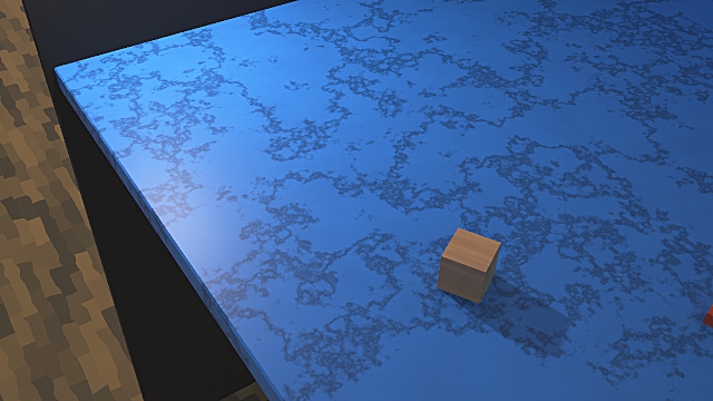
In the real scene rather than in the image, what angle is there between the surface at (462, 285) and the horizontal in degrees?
90
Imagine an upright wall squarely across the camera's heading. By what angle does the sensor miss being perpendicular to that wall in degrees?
49
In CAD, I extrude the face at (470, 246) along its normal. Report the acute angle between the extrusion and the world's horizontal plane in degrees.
90
